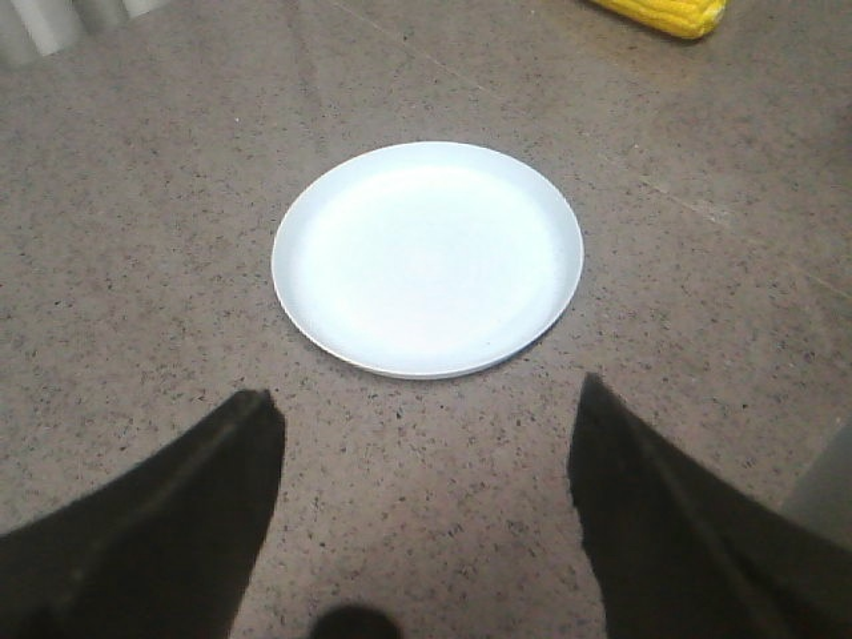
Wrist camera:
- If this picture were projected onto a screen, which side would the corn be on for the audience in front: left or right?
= right
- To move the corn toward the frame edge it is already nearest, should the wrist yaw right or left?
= left
